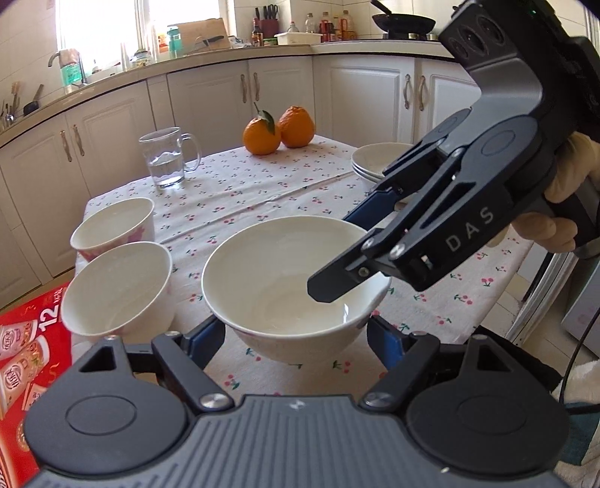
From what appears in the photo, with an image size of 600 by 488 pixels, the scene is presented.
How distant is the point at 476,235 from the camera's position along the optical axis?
3.18 inches

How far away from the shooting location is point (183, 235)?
32.5 centimetres

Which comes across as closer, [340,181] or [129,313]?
[129,313]

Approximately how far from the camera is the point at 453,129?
140mm

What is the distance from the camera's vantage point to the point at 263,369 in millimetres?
184

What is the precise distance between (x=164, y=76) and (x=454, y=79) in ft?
3.64

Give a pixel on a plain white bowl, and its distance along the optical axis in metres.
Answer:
(270, 270), 0.195 metres

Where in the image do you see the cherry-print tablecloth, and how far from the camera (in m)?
(263,188), 0.418 m

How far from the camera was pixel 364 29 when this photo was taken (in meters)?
1.31

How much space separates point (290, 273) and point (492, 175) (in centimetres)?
14.7

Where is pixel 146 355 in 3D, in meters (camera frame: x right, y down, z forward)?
(-0.054, 0.037, 0.085)

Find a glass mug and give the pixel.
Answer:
(165, 158)

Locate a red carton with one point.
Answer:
(30,338)

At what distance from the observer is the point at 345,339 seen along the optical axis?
131mm

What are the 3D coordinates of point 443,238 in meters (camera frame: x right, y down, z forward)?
(0.049, -0.005, 0.085)

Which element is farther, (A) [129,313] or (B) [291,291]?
(A) [129,313]

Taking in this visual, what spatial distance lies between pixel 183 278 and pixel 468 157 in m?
0.26

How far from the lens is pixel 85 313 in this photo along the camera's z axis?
0.18 metres

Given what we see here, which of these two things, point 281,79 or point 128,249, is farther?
point 281,79

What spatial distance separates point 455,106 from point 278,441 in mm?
1067

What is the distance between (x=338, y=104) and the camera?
1.24 meters
